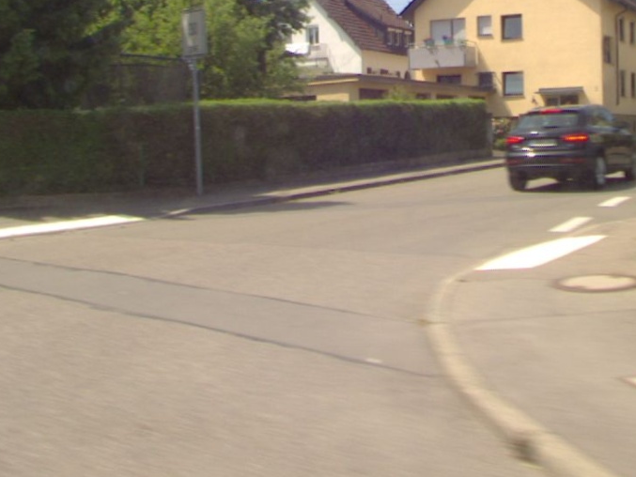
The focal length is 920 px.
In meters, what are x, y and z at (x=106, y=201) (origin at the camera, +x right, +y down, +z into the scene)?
(-3.73, -0.66, 16.71)

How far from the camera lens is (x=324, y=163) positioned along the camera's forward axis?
2180 cm

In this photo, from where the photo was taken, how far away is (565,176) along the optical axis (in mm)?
16981

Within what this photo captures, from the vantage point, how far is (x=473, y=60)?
148 feet

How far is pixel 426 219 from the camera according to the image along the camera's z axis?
1342cm

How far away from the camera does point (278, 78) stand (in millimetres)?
23745

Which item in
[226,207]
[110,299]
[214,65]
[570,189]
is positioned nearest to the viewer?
[110,299]

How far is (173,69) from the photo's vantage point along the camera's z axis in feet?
65.1

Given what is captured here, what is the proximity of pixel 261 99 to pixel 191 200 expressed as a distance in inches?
279

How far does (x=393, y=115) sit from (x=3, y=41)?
35.8 feet

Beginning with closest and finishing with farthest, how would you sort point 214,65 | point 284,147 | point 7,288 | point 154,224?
point 7,288 < point 154,224 < point 284,147 < point 214,65

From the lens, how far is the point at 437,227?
41.0 feet

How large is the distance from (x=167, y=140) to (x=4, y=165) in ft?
9.55

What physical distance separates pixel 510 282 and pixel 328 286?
1.73 metres

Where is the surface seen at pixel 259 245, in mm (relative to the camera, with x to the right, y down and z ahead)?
(-678, 72, 11199)

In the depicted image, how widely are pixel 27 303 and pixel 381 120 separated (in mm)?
16608

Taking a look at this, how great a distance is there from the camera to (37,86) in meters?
17.0

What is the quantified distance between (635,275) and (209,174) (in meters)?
11.7

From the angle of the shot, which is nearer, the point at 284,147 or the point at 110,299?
the point at 110,299

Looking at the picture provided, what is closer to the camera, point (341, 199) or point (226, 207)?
point (226, 207)

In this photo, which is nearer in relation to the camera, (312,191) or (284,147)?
(312,191)

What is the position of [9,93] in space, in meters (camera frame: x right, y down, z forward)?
(-5.51, -2.54, 16.81)

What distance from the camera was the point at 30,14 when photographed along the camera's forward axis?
1680cm
